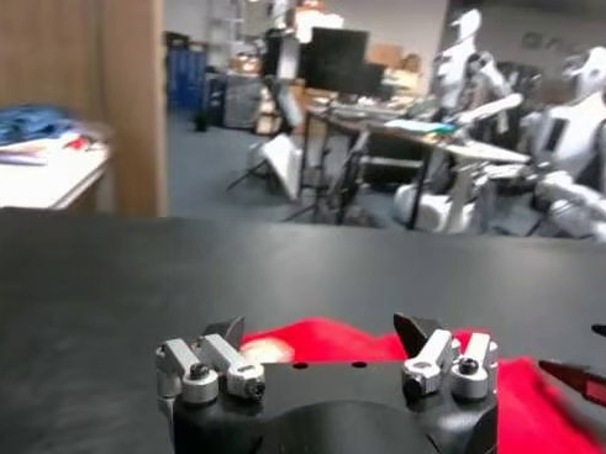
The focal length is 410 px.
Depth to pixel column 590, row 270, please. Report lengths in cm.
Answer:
About 61.7 cm from the camera.
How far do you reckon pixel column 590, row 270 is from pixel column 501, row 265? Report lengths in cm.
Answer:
Roughly 15.3 cm.
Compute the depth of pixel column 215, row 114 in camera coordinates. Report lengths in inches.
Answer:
244.3 in or so.
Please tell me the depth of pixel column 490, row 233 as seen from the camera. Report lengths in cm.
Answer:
About 302.9 cm from the camera.
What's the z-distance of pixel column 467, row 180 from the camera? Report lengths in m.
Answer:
Its depth is about 1.766 m.
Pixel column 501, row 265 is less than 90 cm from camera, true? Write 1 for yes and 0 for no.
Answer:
1
